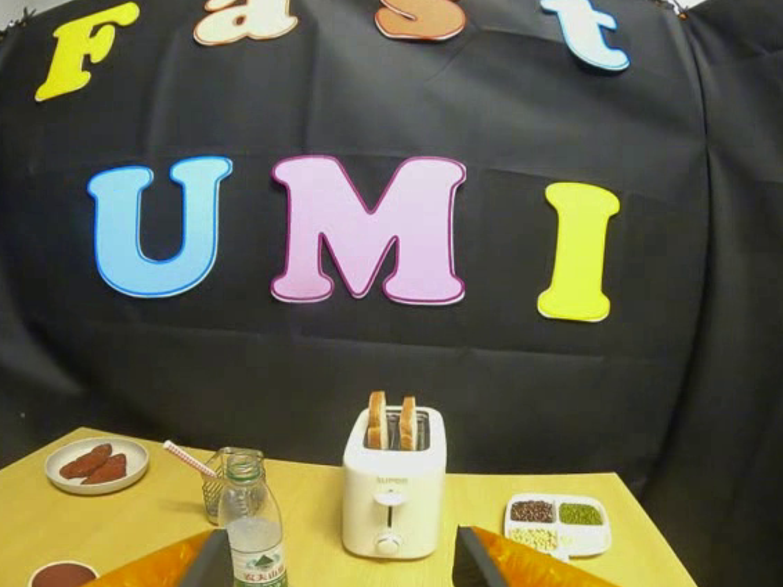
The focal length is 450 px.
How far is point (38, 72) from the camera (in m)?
0.746
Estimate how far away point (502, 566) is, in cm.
11.1
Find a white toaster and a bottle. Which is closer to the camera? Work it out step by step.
White toaster: pixel (393, 501), depth: about 46.9 cm
Bottle: pixel (252, 525), depth: about 36.7 cm
Depths: 36.7 < 46.9
Closer to the camera: bottle
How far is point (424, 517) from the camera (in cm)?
49.0
